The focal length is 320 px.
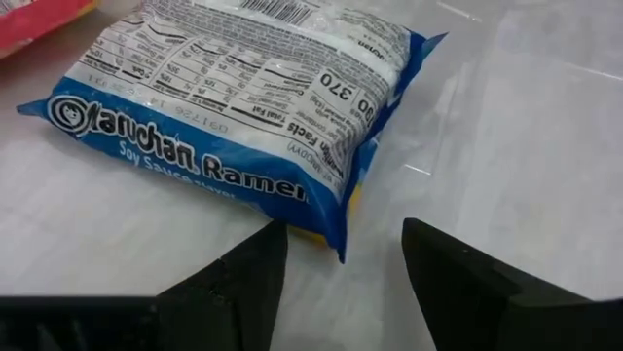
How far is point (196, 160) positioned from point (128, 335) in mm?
66

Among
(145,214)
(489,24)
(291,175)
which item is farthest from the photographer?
(489,24)

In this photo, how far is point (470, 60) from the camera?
16.7cm

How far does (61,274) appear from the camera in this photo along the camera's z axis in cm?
9.6

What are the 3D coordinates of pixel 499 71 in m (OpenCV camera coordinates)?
(0.098, -0.055, 0.164)

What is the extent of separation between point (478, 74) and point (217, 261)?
0.157m

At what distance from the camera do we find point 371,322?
0.095m

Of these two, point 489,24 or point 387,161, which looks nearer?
point 387,161

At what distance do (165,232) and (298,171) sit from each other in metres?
0.053

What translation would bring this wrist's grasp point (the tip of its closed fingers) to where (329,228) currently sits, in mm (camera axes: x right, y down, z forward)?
(-6, -4, -19)

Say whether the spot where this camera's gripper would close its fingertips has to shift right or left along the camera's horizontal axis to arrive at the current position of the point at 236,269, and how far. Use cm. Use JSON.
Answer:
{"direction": "left", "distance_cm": 2.7}

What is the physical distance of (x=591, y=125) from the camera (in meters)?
0.146

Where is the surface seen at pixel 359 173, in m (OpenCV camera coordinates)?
(0.015, -0.001, 0.101)

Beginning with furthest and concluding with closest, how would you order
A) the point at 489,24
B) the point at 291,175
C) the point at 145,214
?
the point at 489,24, the point at 145,214, the point at 291,175

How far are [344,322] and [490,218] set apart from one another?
67 mm

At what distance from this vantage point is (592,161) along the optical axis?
135mm

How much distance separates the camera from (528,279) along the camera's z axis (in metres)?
0.064

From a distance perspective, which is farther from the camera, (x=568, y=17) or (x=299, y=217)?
(x=568, y=17)

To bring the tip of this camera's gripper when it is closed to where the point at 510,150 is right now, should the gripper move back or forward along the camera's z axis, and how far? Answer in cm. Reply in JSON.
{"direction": "forward", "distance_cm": 2.6}

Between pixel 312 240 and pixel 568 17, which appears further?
pixel 568 17

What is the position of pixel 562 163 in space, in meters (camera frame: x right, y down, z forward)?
(0.107, -0.006, 0.133)

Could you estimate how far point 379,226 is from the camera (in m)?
0.112

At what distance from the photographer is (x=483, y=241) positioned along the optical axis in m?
0.112

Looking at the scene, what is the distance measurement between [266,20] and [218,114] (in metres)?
0.046

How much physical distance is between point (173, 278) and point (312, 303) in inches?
1.74

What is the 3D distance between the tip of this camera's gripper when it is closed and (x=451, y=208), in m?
0.043

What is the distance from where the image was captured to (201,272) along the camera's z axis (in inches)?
2.66
